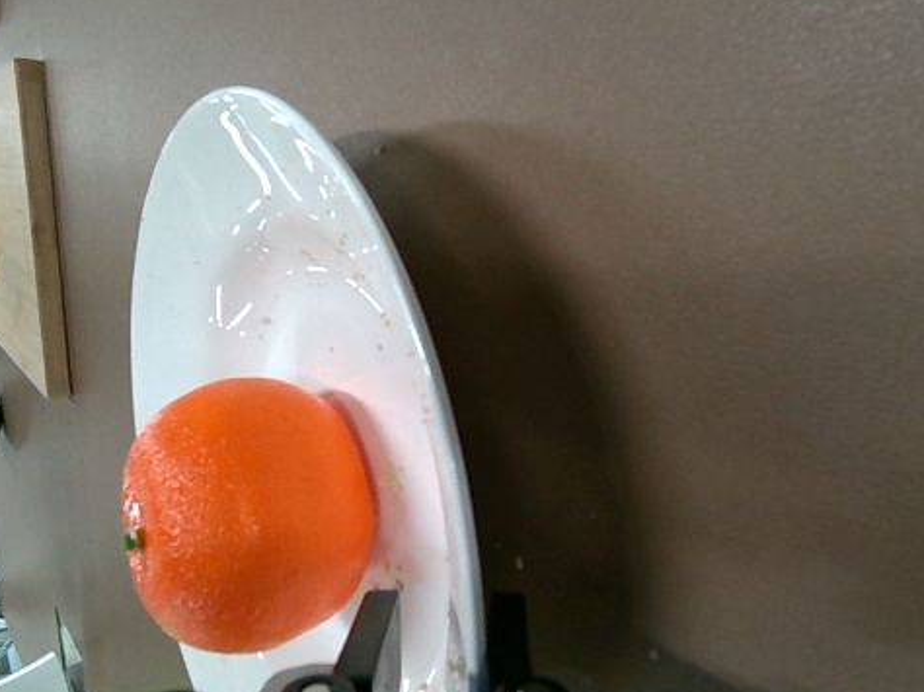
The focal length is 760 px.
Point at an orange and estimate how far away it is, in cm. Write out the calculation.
Position in the image: (248, 509)
Edges: (248, 379), (248, 650)
Size in the image = 650 - 379 = 271 px
Real size ≈ 6.6 cm
Depth = focal length * real size / size in the image = 760 * 6.6 / 271 = 18.5 cm
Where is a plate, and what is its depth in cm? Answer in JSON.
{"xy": [269, 273], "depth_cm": 22.2}
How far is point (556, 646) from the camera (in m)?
0.17
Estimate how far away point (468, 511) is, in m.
0.13
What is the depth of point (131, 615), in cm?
50.1
